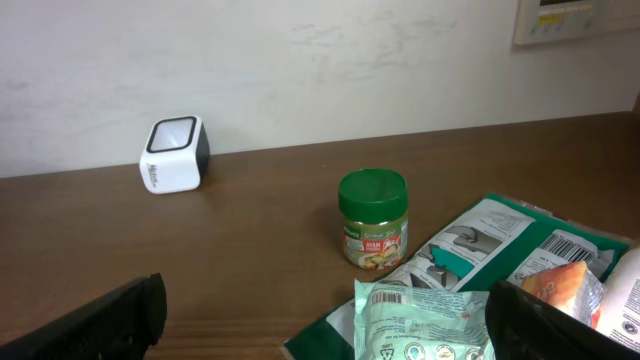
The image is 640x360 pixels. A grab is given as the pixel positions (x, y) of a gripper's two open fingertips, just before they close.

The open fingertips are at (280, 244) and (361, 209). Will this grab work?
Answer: No

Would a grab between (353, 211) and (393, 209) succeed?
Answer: No

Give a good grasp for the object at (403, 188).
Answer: [[329, 211], [418, 209]]

